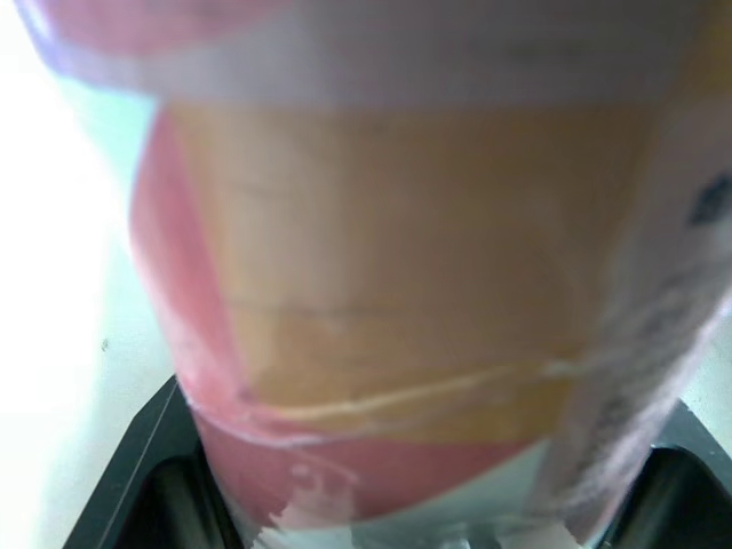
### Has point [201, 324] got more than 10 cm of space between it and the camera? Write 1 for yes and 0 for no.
0

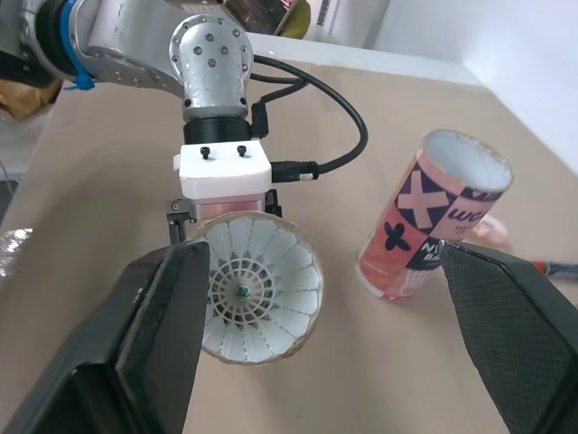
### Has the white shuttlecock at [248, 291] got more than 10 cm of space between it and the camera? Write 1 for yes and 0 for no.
1

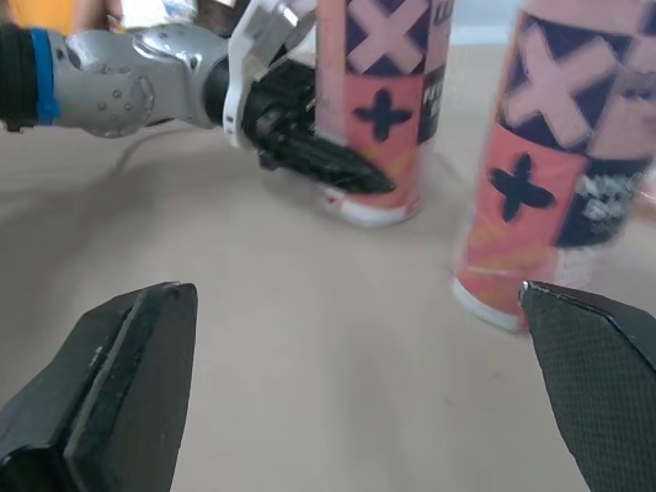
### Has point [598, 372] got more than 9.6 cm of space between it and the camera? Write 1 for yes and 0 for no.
0

